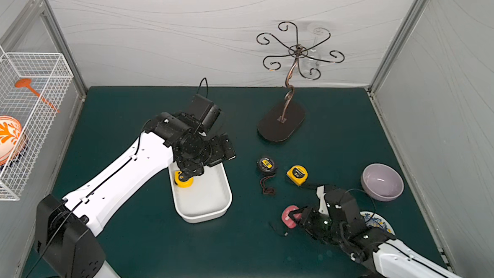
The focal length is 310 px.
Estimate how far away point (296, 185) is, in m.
0.96
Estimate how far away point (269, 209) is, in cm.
91.4
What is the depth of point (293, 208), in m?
0.87
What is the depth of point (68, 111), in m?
1.18
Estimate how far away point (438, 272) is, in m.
0.52
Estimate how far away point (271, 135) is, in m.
1.08
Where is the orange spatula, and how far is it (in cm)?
(21, 82), 79.2 cm
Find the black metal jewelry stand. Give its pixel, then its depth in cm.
(281, 123), 111.0 cm
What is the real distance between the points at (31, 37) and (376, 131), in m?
1.20
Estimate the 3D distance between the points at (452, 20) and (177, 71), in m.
0.90
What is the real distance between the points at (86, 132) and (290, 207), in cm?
74.5
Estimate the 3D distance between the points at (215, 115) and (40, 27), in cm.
72.4
